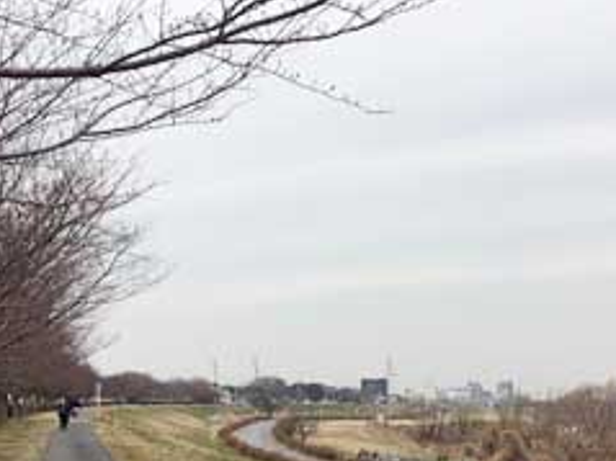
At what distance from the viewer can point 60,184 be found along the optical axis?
55.6 feet

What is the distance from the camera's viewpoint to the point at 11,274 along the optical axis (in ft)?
61.8

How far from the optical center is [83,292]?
2851 cm

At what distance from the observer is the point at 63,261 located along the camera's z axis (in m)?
23.1

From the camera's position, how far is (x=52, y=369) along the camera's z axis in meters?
57.9

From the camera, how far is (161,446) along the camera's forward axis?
51200 mm

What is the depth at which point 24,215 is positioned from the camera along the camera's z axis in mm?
17589

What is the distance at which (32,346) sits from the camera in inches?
1606

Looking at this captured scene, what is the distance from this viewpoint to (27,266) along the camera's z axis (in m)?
18.8
